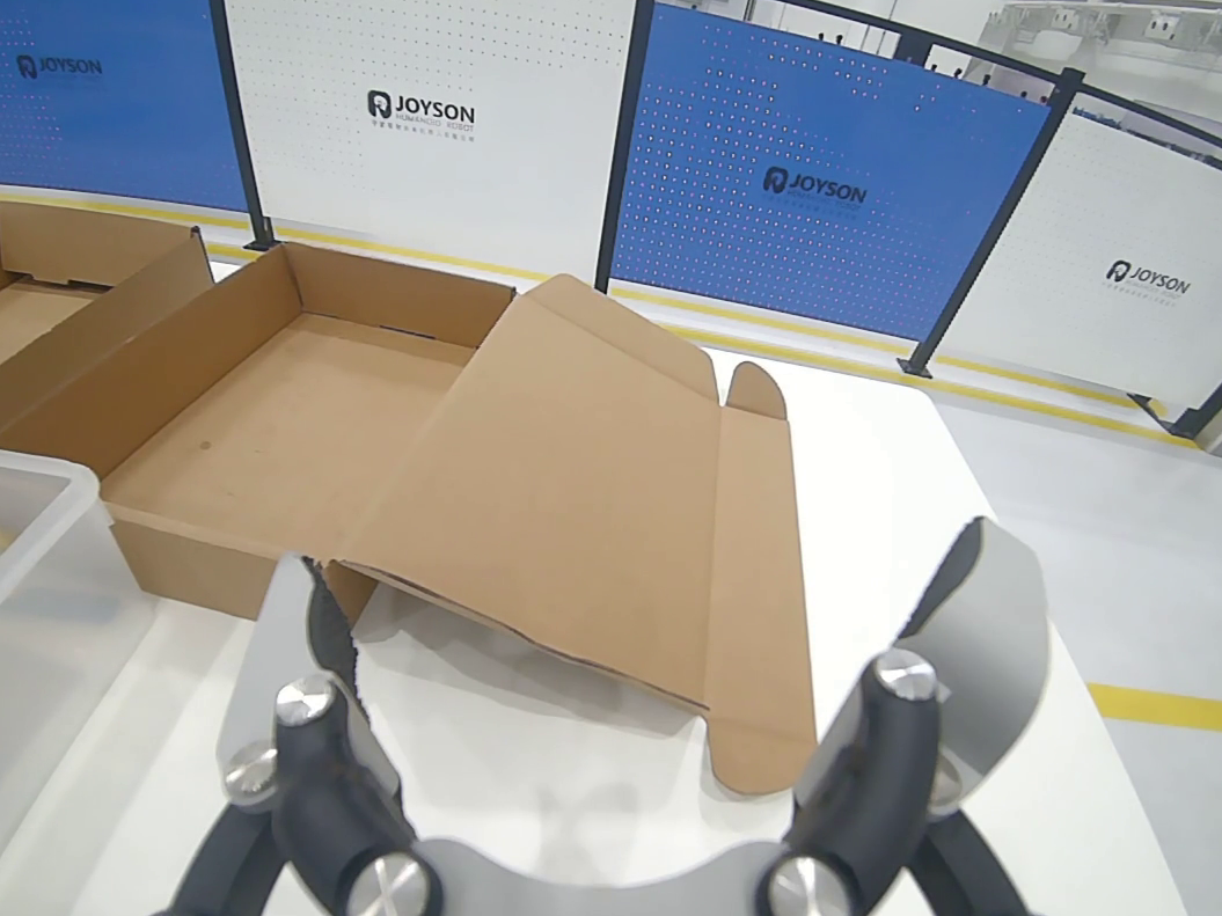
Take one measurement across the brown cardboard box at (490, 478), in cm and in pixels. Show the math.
Real span ≈ 48.1 cm
Endpoints: (114, 350), (802, 585)
Apparent span = √((802 - 114)² + (585 - 350)²) = 727 px
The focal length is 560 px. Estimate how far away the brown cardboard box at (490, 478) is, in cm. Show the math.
Depth = focal length × real span / apparent span = 560 × 48.1 / 727 = 37.1 cm
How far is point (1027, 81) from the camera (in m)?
1.880
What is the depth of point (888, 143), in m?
1.929
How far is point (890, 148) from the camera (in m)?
1.943
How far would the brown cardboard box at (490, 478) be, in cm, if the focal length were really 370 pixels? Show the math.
Depth = focal length × real span / apparent span = 370 × 48.1 / 727 = 24.5 cm
